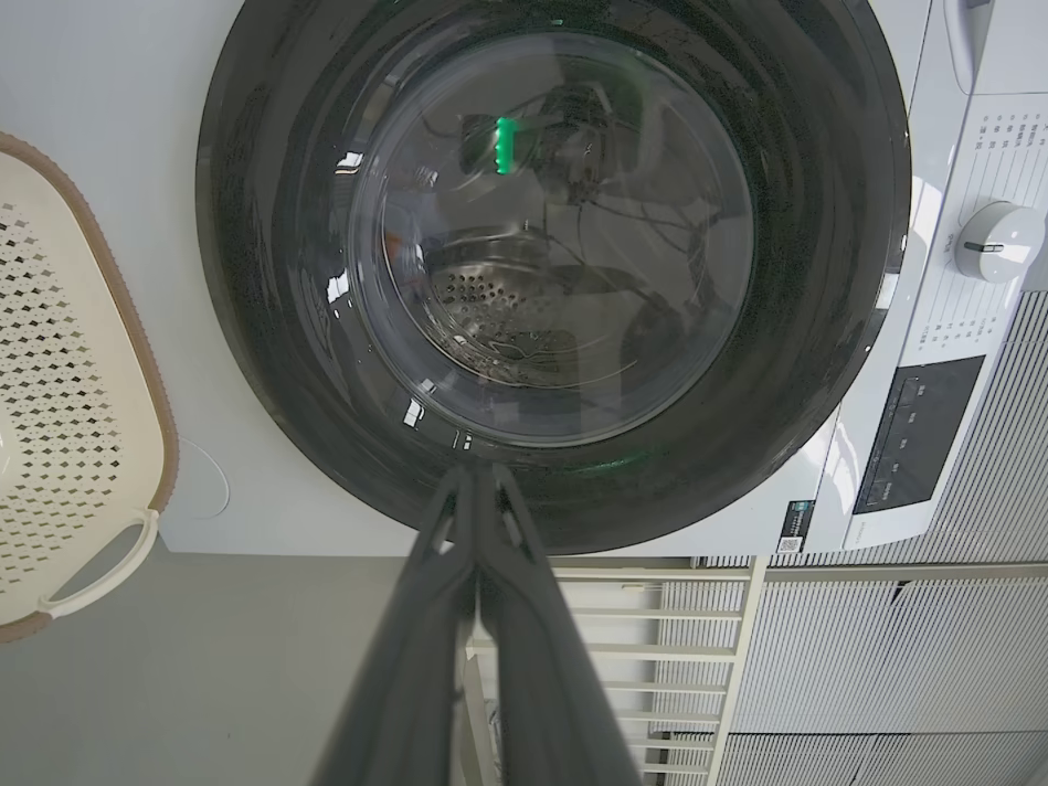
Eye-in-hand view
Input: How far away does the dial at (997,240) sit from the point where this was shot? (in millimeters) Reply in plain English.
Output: The camera sees the dial at (997,240) at a depth of 331 mm.
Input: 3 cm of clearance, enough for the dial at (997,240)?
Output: no
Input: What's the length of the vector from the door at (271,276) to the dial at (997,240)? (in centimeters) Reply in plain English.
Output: A straight line from the door at (271,276) to the dial at (997,240) would be 48.0 cm long.
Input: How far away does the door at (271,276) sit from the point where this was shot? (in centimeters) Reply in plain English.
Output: The distance between the lens and the door at (271,276) is 36.9 cm.
